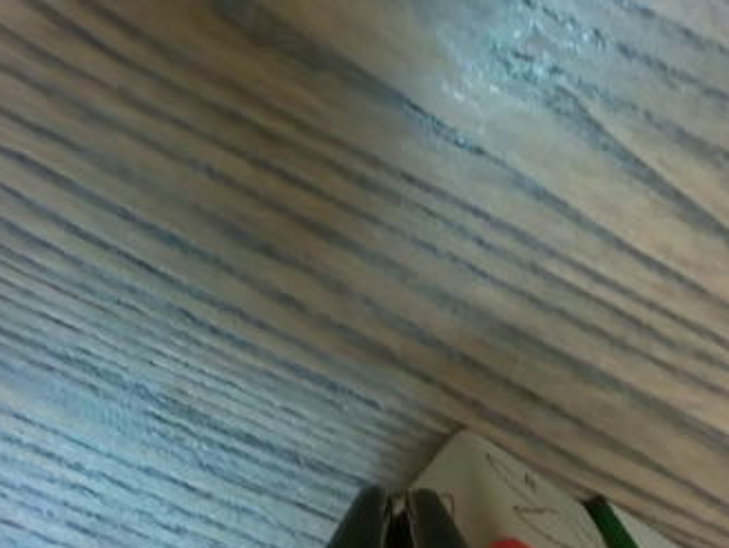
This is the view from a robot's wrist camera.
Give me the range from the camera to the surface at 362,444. 12.3 centimeters
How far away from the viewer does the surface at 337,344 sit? 11.9 centimeters
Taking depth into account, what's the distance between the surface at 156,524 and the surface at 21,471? 2.4 centimeters
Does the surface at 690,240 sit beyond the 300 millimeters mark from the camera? nope
